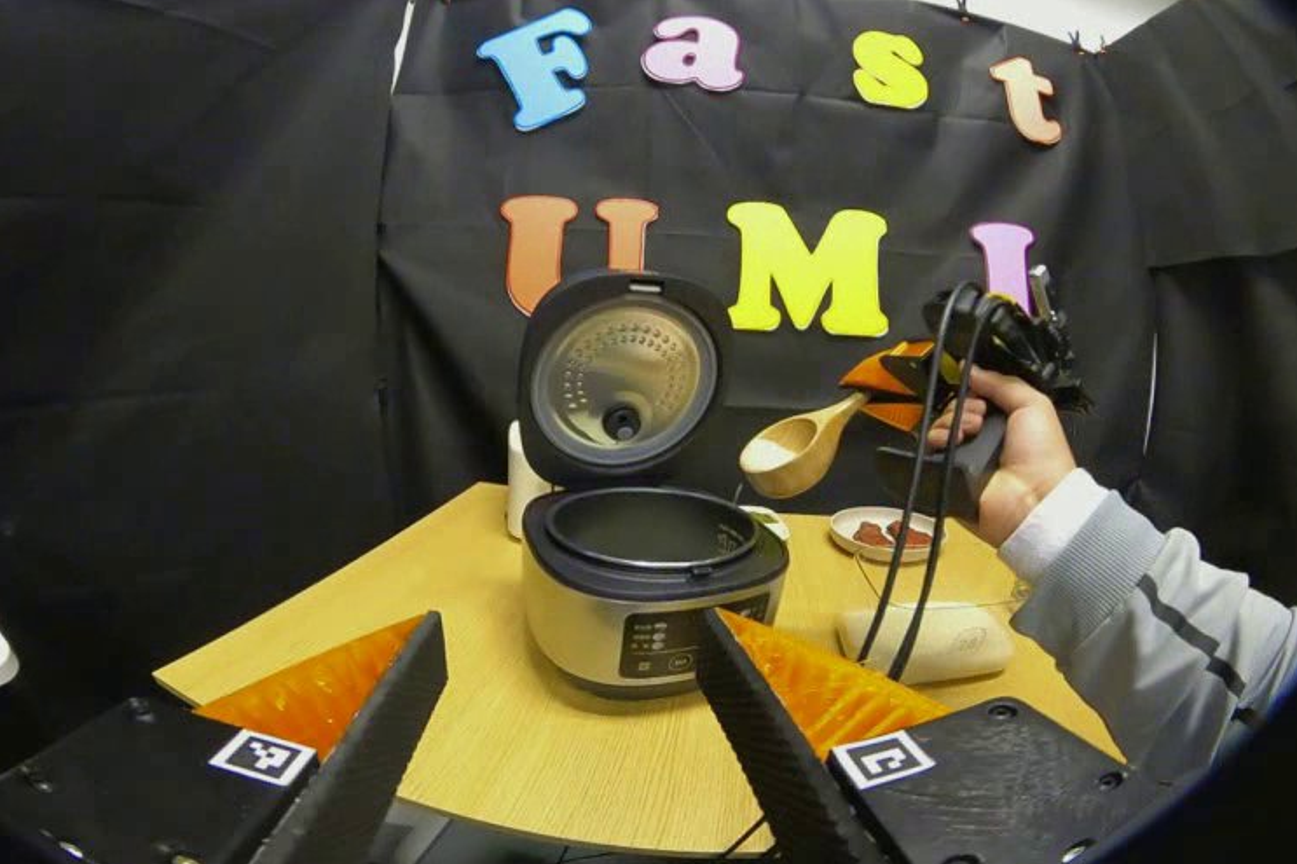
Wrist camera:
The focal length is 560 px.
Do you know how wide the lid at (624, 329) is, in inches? ~7.8 in
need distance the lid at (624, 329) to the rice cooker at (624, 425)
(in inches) ~4.5 in
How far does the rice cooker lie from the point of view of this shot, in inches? ~22.0 in
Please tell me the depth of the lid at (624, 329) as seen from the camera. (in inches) ~20.2 in
